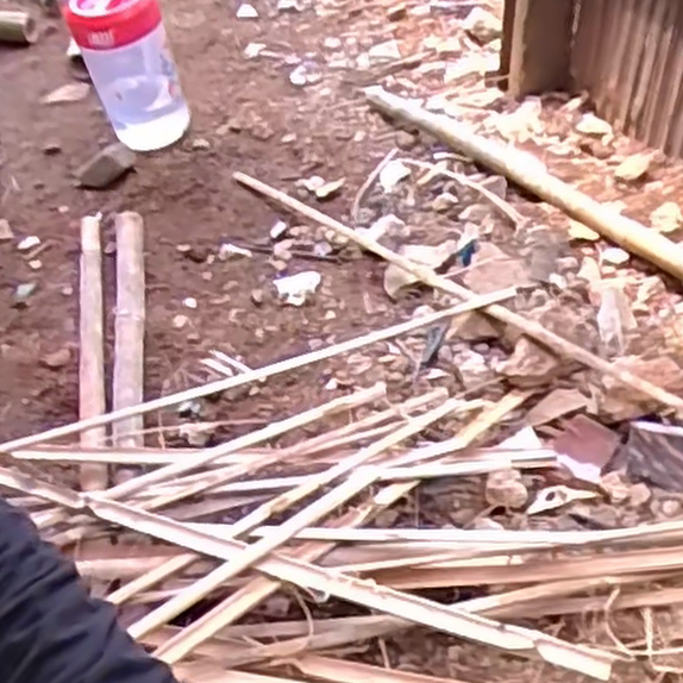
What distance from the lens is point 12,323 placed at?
1.340m

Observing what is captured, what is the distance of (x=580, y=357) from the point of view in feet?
3.652

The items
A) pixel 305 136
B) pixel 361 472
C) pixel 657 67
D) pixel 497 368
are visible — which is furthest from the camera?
pixel 305 136

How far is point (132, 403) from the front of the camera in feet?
3.810

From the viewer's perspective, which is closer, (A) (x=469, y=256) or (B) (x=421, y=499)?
(B) (x=421, y=499)

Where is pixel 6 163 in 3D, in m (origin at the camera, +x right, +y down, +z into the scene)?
(-0.633, -0.336, 1.701)

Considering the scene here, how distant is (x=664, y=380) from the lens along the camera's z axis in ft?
3.498

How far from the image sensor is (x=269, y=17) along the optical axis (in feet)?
6.958

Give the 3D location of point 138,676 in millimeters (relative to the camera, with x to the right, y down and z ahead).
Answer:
(-88, 145, 395)

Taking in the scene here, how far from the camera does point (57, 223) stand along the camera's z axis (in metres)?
1.522

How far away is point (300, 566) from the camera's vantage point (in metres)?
0.923

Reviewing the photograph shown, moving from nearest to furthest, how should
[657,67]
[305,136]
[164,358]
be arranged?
[164,358] < [657,67] < [305,136]

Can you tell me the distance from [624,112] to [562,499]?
732 millimetres

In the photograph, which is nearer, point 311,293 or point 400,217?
point 311,293

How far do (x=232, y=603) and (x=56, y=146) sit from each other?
1114mm

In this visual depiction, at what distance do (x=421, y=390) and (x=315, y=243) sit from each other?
0.384 meters

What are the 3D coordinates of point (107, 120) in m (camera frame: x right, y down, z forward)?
(-0.453, -0.427, 1.745)

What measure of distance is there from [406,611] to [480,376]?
0.364m

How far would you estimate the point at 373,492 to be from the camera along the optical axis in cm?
101.9

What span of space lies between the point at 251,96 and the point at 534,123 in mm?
576

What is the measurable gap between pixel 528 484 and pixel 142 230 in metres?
0.763

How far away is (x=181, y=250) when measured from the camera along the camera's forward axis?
4.772ft

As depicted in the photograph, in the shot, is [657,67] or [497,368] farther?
[657,67]
